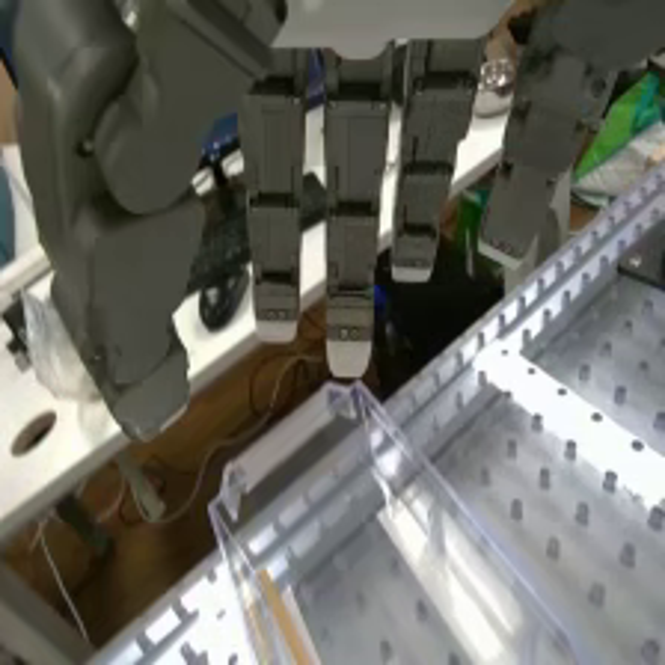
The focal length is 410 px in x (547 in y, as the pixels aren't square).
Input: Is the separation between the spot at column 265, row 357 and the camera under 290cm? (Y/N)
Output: Y
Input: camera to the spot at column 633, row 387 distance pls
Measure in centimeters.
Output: About 27.5cm
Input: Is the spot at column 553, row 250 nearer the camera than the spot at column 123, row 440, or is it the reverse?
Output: The spot at column 123, row 440
